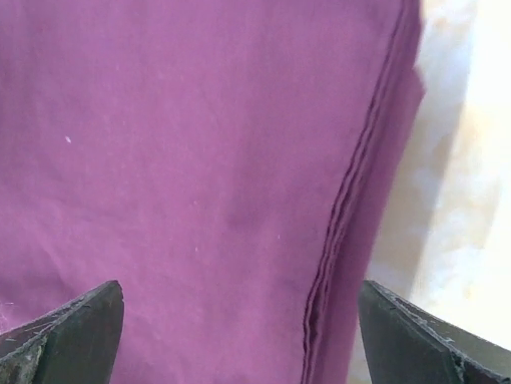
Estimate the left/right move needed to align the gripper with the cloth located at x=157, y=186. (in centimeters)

5.4 cm to the left.

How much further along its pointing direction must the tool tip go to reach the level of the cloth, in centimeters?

11.4 cm.

